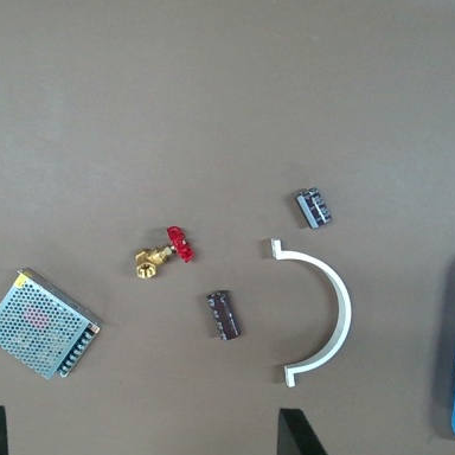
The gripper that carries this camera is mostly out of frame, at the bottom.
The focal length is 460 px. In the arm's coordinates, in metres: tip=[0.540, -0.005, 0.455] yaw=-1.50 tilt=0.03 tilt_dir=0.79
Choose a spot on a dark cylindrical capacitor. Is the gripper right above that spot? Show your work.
Dark cylindrical capacitor: pixel (220, 307)
Spot straight below the gripper: (171, 283)
Gap right in the image ≈ 0.066 m
Gap up in the image ≈ -0.031 m
Image right, in the arm's axes = (cos(yaw), sin(yaw)) = (cos(-1.50), sin(-1.50)) = (0.071, -0.997)
Image up, in the arm's axes = (-sin(yaw), cos(yaw)) = (0.997, 0.071)
Move = gap right × image right + gap up × image up = 0.066 × (0.071, -0.997) + (-0.031) × (0.997, 0.071) = (-0.026, -0.068) m
Goal = tip + move = (0.540, -0.005) + (-0.026, -0.068) = (0.514, -0.073) m
Distance to move = √((-0.026)² + (-0.068)²) = 0.073 m
Lined up (within 0.02 m)? 0.073 ≥ 0.02, so no
